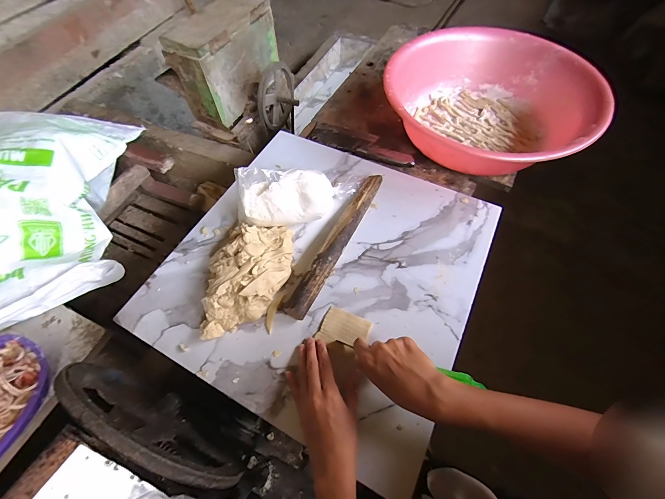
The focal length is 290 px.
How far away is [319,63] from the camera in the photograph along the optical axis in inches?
78.37

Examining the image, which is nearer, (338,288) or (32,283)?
(338,288)

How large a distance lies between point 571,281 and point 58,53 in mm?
2436

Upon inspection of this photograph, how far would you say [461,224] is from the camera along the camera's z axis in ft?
1.745

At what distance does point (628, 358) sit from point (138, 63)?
239.8 centimetres

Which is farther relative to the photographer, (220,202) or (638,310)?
(638,310)

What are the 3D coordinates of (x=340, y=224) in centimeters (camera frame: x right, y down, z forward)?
(1.4, -4.4, 50.9)

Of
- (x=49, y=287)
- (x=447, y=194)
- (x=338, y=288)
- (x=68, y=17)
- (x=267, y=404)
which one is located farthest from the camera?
(x=68, y=17)

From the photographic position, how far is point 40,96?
108.6cm

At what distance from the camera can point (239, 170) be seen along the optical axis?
44.3 centimetres

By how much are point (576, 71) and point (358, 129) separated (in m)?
0.446

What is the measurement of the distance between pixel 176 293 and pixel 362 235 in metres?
0.329

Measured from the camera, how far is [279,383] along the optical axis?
415 millimetres

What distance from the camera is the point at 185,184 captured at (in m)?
1.105

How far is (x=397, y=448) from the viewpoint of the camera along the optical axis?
373mm

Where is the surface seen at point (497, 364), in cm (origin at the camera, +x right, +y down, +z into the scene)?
(72.8, 50.5, 128.9)

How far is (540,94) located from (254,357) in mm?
793

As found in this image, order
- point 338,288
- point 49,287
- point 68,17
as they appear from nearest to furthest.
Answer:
1. point 338,288
2. point 49,287
3. point 68,17

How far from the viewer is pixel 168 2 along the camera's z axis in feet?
4.692

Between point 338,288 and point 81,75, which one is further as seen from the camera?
point 81,75

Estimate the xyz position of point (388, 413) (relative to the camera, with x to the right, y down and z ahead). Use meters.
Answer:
(0.075, 0.218, 0.390)

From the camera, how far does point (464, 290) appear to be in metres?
0.474

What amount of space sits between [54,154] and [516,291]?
1.942 metres
